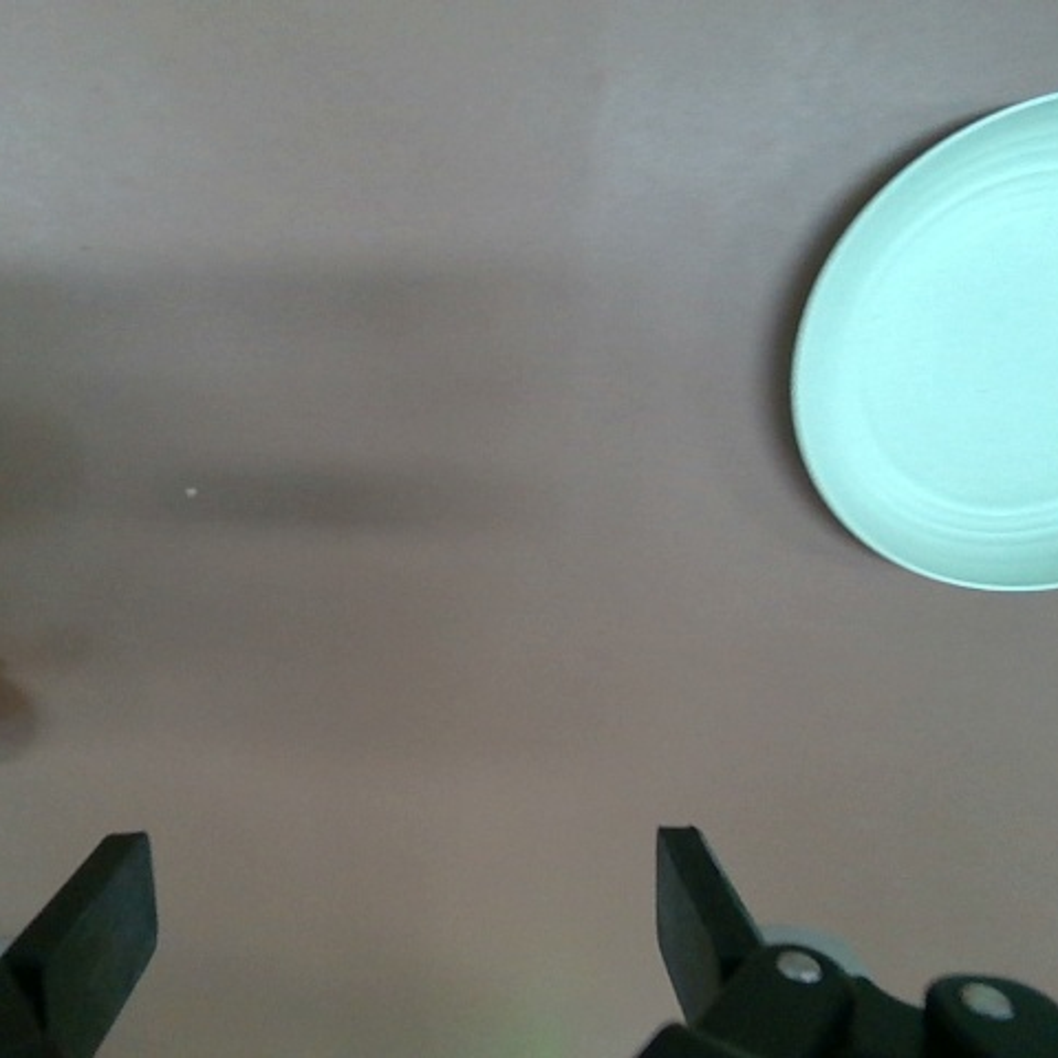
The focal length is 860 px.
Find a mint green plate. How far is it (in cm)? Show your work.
Pixel: (977, 353)
Opposite edges: (976, 122), (976, 587)
Size in pixels = 587 - 122 = 465 px
True size: about 21.6 cm
Distance = focal length * true size / size in pixels = 860 * 21.6 / 465 = 39.9 cm
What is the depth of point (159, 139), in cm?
42.2
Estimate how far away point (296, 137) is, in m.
0.414
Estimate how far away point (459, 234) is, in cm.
42.0
